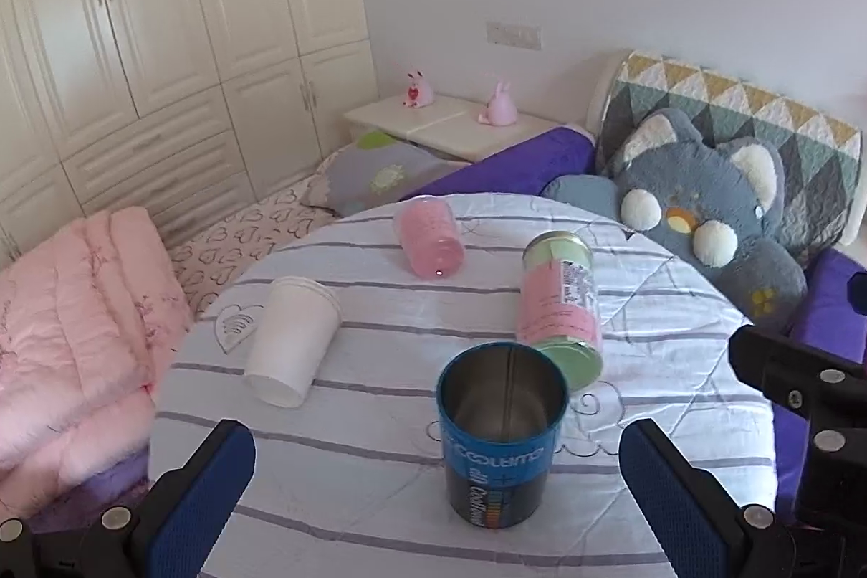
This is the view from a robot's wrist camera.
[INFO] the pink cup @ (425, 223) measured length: 8.5 centimetres
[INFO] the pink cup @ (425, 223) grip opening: 5.8 centimetres
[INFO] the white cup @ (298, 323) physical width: 6.0 centimetres
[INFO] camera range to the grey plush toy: 74.4 centimetres
